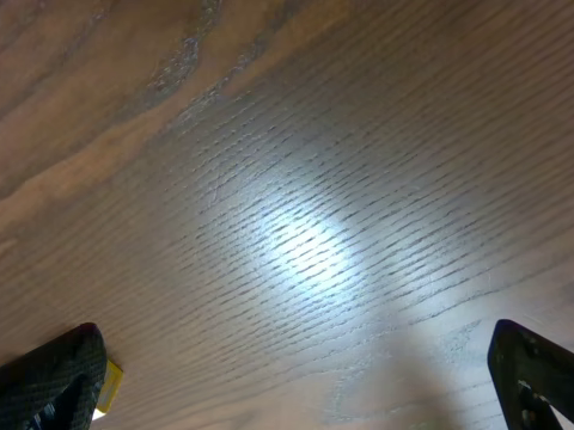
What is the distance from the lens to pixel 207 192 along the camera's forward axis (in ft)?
0.61

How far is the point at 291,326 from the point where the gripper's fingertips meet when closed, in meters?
0.13

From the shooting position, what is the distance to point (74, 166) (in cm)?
18.4

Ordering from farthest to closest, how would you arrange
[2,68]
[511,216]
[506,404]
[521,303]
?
1. [521,303]
2. [511,216]
3. [2,68]
4. [506,404]

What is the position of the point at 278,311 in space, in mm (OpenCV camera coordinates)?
(-5, 55, 221)

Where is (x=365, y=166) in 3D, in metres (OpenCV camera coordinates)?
(0.036, -0.022, 0.179)

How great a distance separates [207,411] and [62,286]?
0.418 feet

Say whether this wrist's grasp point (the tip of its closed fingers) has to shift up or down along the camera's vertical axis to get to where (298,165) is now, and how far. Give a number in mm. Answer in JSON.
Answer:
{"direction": "up", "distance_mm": 57}

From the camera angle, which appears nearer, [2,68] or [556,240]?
[2,68]

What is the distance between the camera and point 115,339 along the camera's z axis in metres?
0.23

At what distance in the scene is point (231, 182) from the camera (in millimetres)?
184

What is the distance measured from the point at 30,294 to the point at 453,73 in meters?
0.25

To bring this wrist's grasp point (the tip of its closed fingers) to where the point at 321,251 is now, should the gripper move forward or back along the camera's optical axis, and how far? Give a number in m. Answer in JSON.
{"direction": "forward", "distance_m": 0.106}

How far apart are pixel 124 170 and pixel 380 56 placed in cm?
12.5

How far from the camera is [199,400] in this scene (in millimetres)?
259

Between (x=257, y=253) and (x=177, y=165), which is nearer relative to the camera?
(x=177, y=165)

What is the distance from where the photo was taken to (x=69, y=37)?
6.18 inches

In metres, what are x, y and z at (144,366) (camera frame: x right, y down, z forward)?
(-0.090, 0.096, 0.245)

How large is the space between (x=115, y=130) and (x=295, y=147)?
8.2 centimetres

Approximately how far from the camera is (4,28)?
0.16 m

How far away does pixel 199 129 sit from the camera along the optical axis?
173 millimetres

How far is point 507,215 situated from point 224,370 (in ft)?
0.61

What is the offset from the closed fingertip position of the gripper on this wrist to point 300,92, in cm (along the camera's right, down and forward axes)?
(0.5, -8.6, 6.9)

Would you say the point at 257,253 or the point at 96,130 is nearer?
the point at 96,130

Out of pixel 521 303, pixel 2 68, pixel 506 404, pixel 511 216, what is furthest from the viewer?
pixel 521 303

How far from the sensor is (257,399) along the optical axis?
0.842ft

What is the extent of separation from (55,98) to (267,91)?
0.09m
